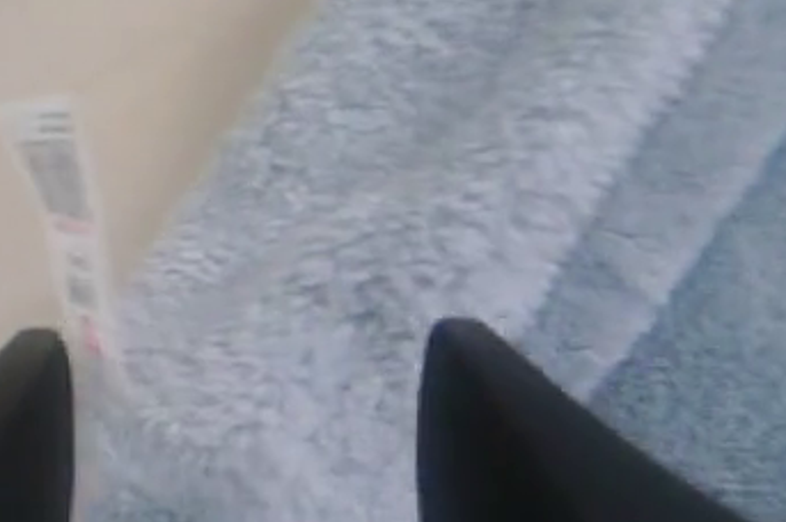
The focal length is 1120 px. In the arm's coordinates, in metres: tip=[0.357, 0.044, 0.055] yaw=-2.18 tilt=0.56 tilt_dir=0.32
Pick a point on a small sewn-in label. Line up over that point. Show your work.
Small sewn-in label: at (60, 198)
Going straight down, the gripper lands at: (398, 371)
Gap right in the image: about -0.080 m
Gap up in the image: about 0.020 m
Image right, in the arm's axes = (cos(yaw), sin(yaw)) = (cos(-2.18), sin(-2.18)) = (-0.572, -0.820)
Image up, in the arm's axes = (-sin(yaw), cos(yaw)) = (0.820, -0.572)
Move = gap right * image right + gap up * image up = -0.080 * (-0.572, -0.820) + 0.020 * (0.820, -0.572) = (0.062, 0.054) m
New position = tip + move = (0.357, 0.044) + (0.062, 0.054) = (0.419, 0.098) m
Length of the move = sqrt(0.062^2 + 0.054^2) = 0.082 m
Lined up already (within 0.02 m)? 0.082 >= 0.02, so no
